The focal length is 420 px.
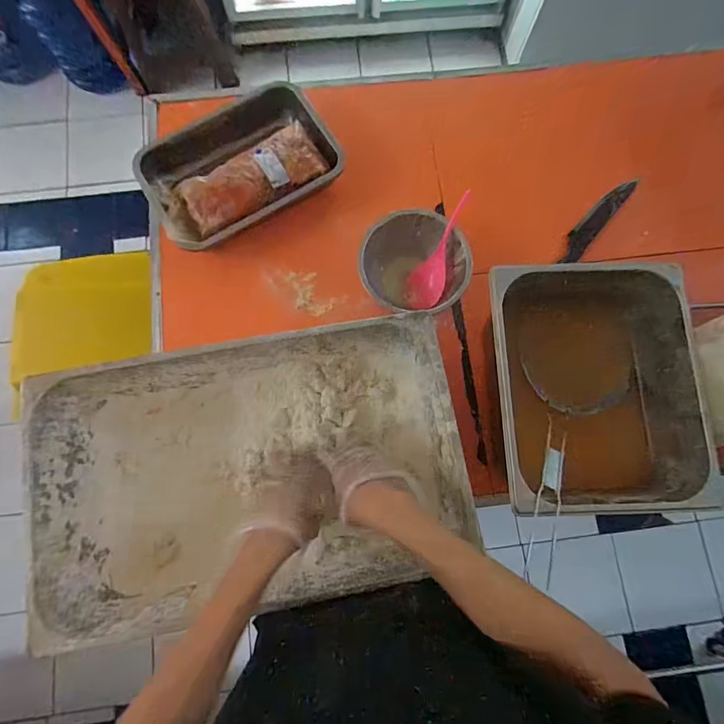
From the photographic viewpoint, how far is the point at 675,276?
21.77 inches

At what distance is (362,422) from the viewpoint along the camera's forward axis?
2.130 feet

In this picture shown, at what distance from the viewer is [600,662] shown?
0.339 metres

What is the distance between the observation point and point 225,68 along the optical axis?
1.727m

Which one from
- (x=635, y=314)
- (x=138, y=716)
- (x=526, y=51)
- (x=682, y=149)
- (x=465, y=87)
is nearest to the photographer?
(x=138, y=716)

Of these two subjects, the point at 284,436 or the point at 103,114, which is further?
the point at 103,114

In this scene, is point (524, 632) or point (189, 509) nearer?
point (524, 632)

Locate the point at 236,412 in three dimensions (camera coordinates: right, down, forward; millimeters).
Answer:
(-196, 78, 659)

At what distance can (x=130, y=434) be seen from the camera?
63.8 centimetres

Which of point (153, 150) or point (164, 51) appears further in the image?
point (164, 51)

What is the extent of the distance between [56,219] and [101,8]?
76.4 centimetres

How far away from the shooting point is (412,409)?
2.152 ft

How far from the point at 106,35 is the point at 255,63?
1.770 ft

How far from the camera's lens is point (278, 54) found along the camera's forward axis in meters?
1.746

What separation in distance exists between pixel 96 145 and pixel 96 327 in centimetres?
136.3

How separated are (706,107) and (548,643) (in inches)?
40.72

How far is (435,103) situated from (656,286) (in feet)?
1.766

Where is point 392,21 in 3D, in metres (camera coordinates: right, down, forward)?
(0.120, -1.325, 1.639)

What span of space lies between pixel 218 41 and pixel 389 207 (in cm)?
148.4

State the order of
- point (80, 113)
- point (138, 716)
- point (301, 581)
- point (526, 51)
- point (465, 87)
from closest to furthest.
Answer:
point (138, 716) → point (301, 581) → point (465, 87) → point (526, 51) → point (80, 113)

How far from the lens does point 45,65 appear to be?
168.9cm

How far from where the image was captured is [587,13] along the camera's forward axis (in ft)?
4.323

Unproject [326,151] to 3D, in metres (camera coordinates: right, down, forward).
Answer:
(-0.064, -0.380, 0.761)
